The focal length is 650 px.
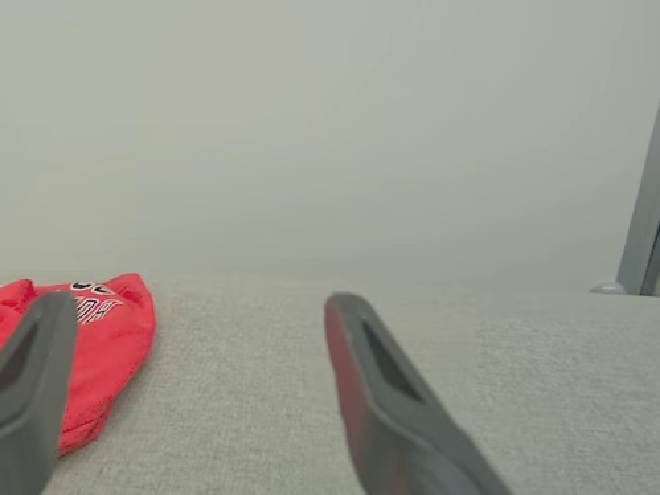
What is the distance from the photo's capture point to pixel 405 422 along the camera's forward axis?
8.0 cm

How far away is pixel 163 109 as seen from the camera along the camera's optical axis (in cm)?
72.6

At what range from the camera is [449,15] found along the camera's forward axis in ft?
2.21

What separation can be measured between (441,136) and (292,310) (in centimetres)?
35.7

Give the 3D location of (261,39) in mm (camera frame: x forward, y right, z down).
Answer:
(691, -73, -221)

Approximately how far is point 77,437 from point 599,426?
249 millimetres

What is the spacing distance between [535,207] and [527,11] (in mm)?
204

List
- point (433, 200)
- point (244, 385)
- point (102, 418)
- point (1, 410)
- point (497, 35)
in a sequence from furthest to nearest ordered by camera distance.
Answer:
1. point (433, 200)
2. point (497, 35)
3. point (244, 385)
4. point (102, 418)
5. point (1, 410)

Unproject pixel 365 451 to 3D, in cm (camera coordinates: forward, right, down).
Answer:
(8.5, 0.5, 2.7)

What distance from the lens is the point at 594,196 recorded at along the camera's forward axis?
74.2cm

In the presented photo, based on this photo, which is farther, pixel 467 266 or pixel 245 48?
pixel 467 266

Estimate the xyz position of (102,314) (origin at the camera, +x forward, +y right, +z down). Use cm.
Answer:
(36.3, -13.3, 4.0)

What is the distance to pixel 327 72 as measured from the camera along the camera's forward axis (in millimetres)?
701

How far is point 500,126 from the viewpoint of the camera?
0.72 m

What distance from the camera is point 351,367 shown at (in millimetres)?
92

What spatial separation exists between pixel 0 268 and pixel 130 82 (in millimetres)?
325

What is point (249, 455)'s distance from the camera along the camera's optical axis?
29.6 cm

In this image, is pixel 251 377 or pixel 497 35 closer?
pixel 251 377

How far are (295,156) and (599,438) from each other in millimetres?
489

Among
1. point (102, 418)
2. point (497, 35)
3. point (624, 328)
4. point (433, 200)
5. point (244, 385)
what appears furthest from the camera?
point (433, 200)

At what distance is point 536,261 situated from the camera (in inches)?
30.43

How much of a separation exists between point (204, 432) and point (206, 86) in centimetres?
49.2

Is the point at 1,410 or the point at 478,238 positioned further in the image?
the point at 478,238
